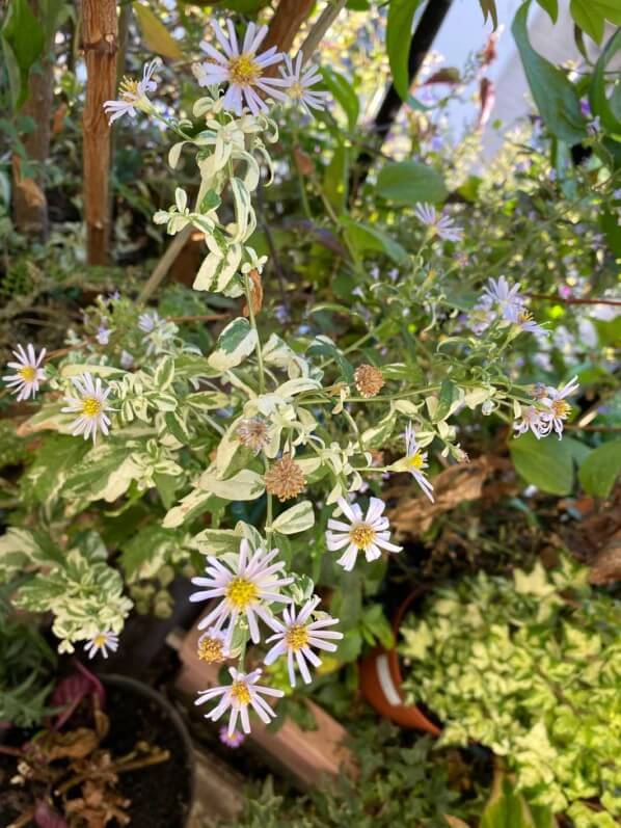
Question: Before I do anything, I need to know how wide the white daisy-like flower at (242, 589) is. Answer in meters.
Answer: approximately 0.036 m

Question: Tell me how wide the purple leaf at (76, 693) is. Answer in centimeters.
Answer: approximately 3.9 cm

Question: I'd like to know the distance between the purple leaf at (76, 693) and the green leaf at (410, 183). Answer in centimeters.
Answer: approximately 35.7 cm

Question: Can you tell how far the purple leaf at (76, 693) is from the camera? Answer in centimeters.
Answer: approximately 60.9 cm

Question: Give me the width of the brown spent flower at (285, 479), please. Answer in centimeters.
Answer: approximately 1.5 cm

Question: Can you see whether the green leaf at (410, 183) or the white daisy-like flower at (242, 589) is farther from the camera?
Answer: the green leaf

